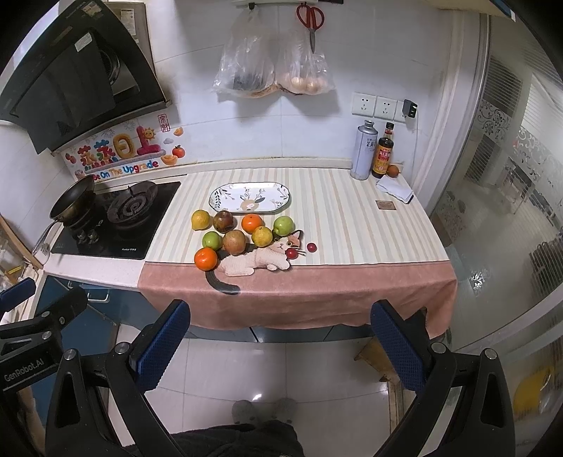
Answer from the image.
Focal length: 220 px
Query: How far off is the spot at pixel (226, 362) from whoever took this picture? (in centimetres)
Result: Approximately 107.5 centimetres.
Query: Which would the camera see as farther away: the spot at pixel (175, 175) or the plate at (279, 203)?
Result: The spot at pixel (175, 175), by depth.
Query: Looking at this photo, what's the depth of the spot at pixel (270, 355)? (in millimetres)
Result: Depth: 1103 millimetres.
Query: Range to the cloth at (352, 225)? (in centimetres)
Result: 66.9 centimetres.
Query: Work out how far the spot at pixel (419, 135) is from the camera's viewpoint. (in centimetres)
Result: About 71.4 centimetres from the camera.
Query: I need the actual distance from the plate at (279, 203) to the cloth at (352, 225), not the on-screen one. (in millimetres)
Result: Somewhere around 249 millimetres.
